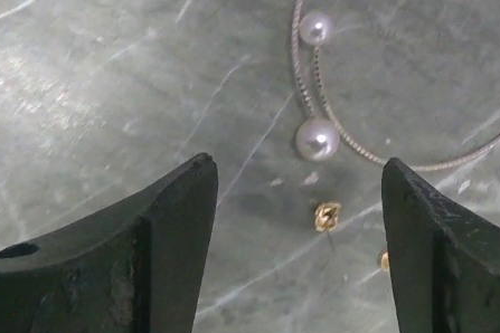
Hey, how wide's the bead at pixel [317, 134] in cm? About 1.7 centimetres.
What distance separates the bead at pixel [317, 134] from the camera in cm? It's about 18.1 centimetres away.
